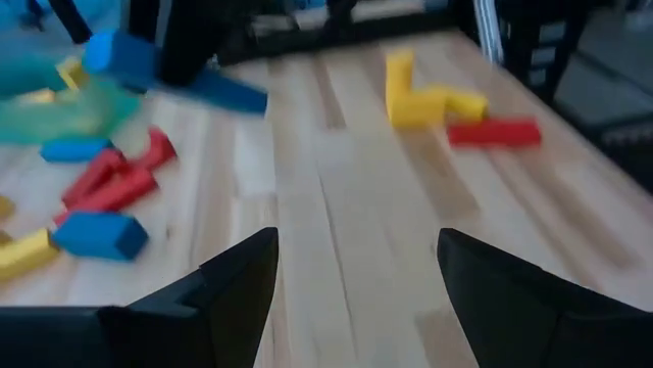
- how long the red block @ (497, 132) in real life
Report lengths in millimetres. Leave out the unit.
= 91
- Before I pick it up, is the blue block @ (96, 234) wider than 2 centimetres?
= Yes
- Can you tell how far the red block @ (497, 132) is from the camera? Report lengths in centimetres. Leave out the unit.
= 33.9
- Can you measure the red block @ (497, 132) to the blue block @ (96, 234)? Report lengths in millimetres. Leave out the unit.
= 383
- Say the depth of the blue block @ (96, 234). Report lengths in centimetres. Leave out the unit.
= 26.8
